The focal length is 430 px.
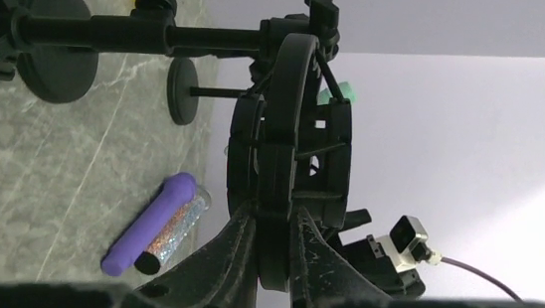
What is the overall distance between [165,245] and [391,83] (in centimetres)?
63.2

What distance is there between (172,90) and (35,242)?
0.347 m

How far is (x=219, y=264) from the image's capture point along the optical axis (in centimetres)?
9.1

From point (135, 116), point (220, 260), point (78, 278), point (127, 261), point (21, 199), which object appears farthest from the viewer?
point (135, 116)

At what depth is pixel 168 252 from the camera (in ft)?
1.968

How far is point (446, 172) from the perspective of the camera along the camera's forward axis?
89.9 cm

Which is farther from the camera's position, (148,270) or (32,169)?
(148,270)

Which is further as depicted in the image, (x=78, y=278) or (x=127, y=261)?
(x=127, y=261)

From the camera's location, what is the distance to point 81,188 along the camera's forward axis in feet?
1.491

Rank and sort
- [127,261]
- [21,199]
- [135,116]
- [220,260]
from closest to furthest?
1. [220,260]
2. [21,199]
3. [127,261]
4. [135,116]

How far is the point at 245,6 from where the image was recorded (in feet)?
2.851

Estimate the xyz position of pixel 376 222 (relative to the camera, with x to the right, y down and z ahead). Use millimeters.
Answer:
(218, 142, 886)

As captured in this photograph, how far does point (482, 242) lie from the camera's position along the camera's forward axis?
849mm

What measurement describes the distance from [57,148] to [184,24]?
407 mm

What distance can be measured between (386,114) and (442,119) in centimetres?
12.3

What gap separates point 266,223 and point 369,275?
0.437 meters

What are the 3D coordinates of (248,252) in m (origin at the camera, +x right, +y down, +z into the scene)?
(-0.005, 0.022, 0.097)

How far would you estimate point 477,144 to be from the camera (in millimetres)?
909

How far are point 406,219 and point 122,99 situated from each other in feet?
1.315

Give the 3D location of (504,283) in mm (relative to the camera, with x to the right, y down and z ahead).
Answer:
(462, 258, 822)

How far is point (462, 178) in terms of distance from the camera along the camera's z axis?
891 mm

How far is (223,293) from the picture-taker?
7.4 cm

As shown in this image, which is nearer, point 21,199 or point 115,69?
point 21,199
